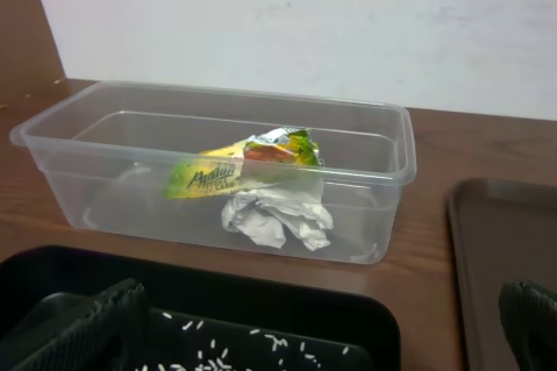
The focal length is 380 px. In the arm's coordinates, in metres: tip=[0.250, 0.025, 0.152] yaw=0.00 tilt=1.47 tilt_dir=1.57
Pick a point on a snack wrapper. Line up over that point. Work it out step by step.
Snack wrapper: pixel (202, 177)
Spot straight below the gripper: below the image
Gap right in the image ~ -0.088 m
Gap up in the image ~ 0.178 m
Image right, in the arm's axes = (cos(yaw), sin(yaw)) = (cos(0.00), sin(0.00)) = (1.000, 0.000)
Image up, in the arm's axes = (-sin(yaw), cos(yaw)) = (0.000, 1.000)
Move = gap right * image right + gap up * image up = -0.088 * (1.000, 0.000) + 0.178 * (0.000, 1.000) = (-0.088, 0.178) m
Goal = tip + move = (0.250, 0.025) + (-0.088, 0.178) = (0.162, 0.203) m
Length of the move = sqrt((-0.088)**2 + 0.178**2) = 0.199 m
Lined up before the move (within 0.02 m)? 0.199 >= 0.02, so no
